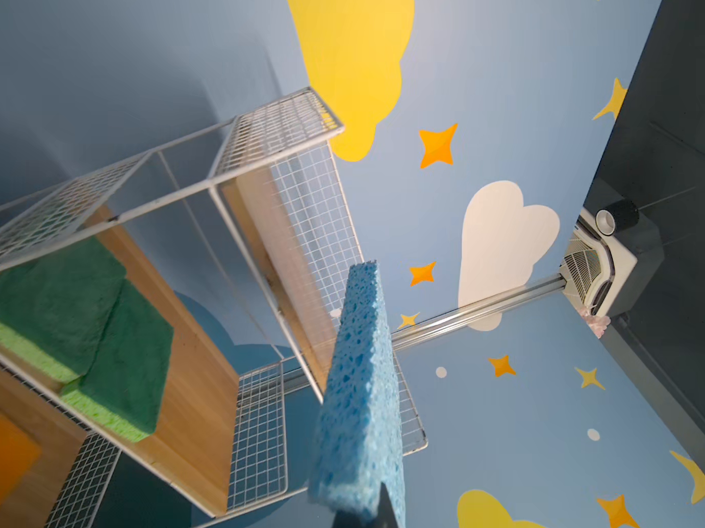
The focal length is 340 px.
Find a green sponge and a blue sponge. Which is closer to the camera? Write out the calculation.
Green sponge: pixel (119, 394), depth ≈ 25.8 cm
Blue sponge: pixel (356, 432), depth ≈ 8.1 cm
Depths: 8.1 < 25.8
Closer to the camera: blue sponge
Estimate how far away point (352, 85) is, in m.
0.41
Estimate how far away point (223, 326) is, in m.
0.65
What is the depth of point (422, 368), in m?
0.80
